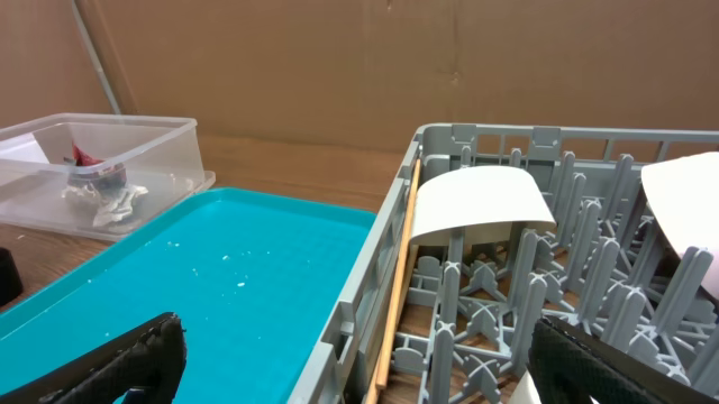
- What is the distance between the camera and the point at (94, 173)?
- 40.2 cm
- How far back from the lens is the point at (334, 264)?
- 39.0 cm
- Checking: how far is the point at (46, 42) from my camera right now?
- 81.1 cm
